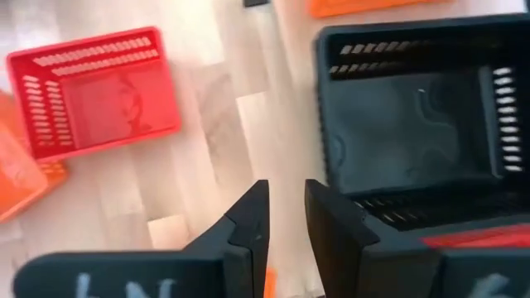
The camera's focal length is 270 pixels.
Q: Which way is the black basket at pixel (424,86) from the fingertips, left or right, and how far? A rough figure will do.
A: Right: 20 cm
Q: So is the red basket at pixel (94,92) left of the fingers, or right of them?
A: Left
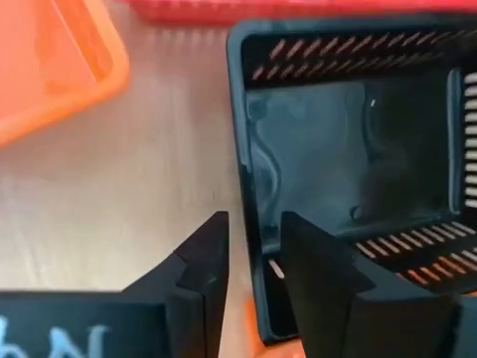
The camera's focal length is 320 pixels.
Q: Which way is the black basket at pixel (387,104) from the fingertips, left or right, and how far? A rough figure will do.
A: Right: 8 cm
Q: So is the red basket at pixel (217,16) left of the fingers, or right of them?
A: Left
